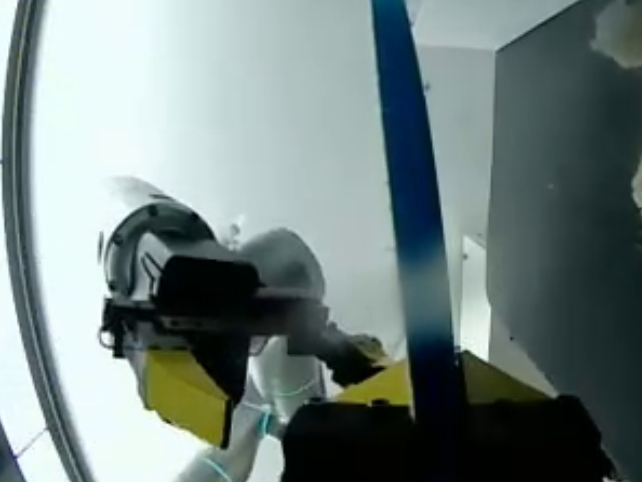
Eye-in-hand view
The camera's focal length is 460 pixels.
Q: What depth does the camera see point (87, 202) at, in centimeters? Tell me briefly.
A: 162 centimeters from the camera.
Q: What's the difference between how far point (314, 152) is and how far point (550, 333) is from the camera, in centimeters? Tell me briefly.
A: Approximately 105 centimeters.
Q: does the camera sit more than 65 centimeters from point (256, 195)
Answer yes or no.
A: Yes
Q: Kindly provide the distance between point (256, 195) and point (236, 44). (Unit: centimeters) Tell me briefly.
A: That's roughly 51 centimeters.
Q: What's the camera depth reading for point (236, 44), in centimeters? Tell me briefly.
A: About 143 centimeters from the camera.
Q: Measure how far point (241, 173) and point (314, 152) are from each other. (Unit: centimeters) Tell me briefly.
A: 26 centimeters
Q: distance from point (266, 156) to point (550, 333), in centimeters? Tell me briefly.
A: Roughly 120 centimeters in a straight line.
